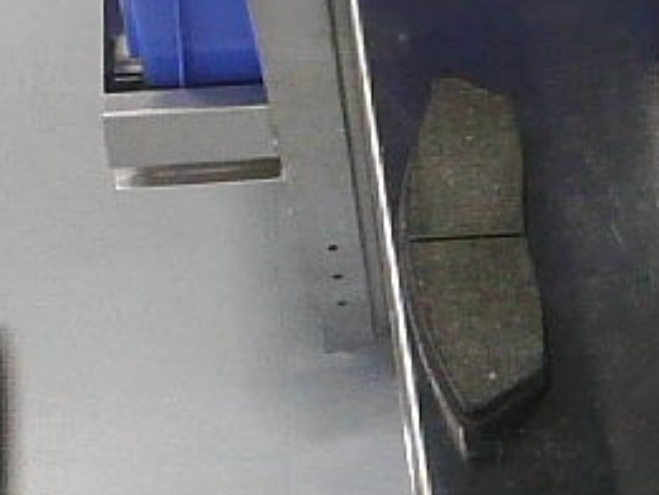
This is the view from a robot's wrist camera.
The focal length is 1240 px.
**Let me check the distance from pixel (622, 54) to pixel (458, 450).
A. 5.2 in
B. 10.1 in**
A. 5.2 in

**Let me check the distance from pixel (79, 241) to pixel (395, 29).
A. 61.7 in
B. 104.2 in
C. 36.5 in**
C. 36.5 in

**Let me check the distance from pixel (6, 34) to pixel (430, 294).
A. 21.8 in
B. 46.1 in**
B. 46.1 in

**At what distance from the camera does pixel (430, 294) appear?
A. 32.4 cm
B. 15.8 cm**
A. 32.4 cm

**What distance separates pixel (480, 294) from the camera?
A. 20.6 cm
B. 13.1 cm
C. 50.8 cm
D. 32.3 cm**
D. 32.3 cm

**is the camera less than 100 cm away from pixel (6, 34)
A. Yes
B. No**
B. No

